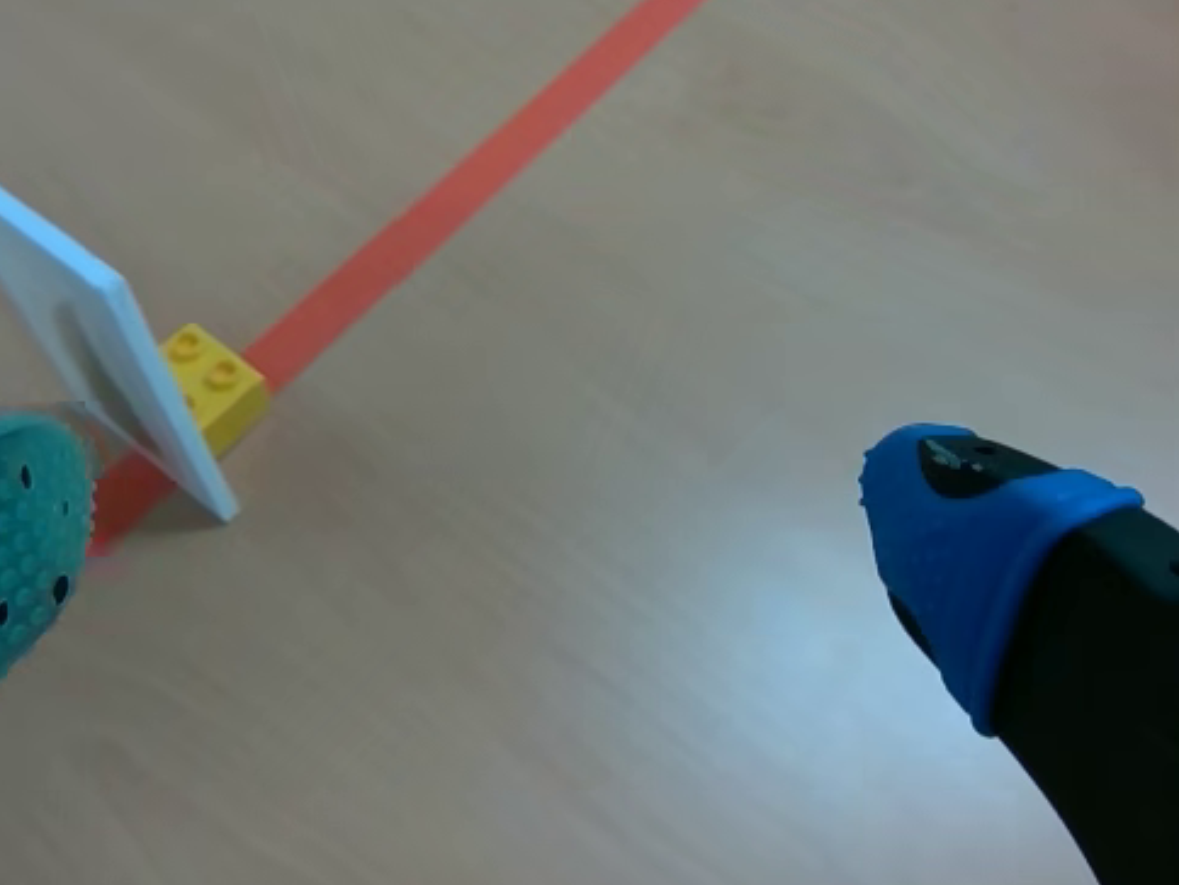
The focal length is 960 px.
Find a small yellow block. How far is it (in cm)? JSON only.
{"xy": [224, 390], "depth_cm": 29.7}
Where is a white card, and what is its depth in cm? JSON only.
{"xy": [79, 307], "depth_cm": 22.0}
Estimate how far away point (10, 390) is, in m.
0.307
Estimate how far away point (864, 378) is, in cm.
33.5
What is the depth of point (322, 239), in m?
0.344
